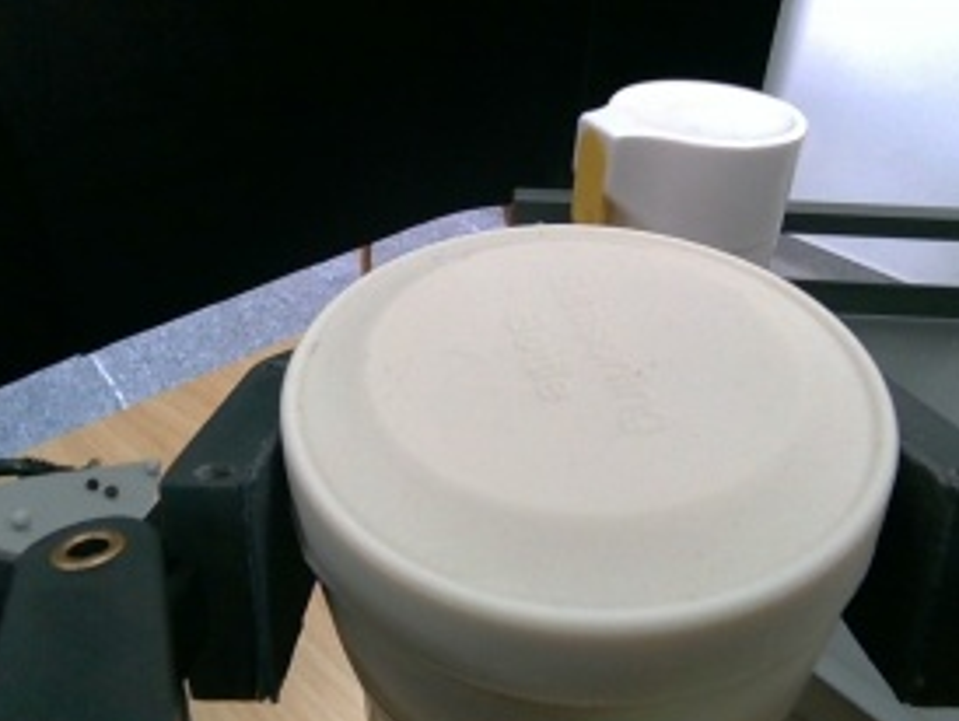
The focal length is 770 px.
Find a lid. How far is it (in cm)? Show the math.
Location: (589, 411)
Opposite edges: (285, 423), (894, 423)
Size in the image = 894 - 285 = 609 px
Physical size ≈ 5.7 cm
Depth = focal length * physical size / size in the image = 770 * 5.7 / 609 = 7.2 cm
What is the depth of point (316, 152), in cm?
119.4
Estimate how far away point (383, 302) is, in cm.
8.4
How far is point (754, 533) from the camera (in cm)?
6.1
